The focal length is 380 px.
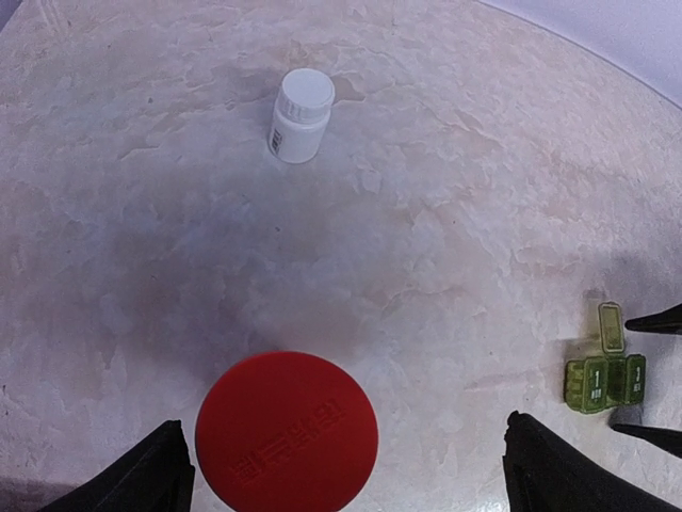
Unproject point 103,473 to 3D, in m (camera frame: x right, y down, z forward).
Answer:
(-0.053, 0.048, 0.062)

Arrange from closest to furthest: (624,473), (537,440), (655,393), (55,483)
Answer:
1. (537,440)
2. (55,483)
3. (624,473)
4. (655,393)

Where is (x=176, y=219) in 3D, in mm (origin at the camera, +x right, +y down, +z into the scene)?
(-98, -22, 208)

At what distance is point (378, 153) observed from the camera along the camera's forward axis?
0.25 metres

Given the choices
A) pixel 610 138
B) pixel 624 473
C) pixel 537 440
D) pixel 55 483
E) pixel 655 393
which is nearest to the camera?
pixel 537 440

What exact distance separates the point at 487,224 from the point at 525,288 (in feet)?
0.18

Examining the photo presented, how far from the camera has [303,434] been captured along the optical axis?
9.3 cm

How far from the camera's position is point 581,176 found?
1.010 ft

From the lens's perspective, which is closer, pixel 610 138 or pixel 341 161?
pixel 341 161

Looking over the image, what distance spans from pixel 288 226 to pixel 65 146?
168mm

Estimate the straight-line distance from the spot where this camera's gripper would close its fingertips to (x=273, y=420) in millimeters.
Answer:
21

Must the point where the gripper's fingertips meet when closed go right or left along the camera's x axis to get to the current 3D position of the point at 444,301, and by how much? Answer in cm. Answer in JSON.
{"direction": "right", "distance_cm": 6.4}

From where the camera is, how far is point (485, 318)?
238mm

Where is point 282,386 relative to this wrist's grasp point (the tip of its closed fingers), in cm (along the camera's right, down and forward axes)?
(-1.7, -1.6, 0.2)

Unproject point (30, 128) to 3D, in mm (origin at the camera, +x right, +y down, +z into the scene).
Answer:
(-227, -93, 197)

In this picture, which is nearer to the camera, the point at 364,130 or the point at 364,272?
the point at 364,272

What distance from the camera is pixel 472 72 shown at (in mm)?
309

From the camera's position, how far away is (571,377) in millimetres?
233

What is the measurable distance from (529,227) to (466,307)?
9.2cm

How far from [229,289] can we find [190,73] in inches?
6.45

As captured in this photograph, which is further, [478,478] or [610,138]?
[610,138]

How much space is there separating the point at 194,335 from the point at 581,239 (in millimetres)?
309

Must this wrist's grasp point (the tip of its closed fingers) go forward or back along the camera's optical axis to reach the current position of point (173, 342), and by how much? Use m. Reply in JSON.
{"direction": "forward", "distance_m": 0.094}

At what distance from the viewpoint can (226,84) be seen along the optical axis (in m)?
0.24

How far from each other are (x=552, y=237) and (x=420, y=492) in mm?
216

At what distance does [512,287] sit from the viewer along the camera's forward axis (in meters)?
0.25

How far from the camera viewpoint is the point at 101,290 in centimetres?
18.6
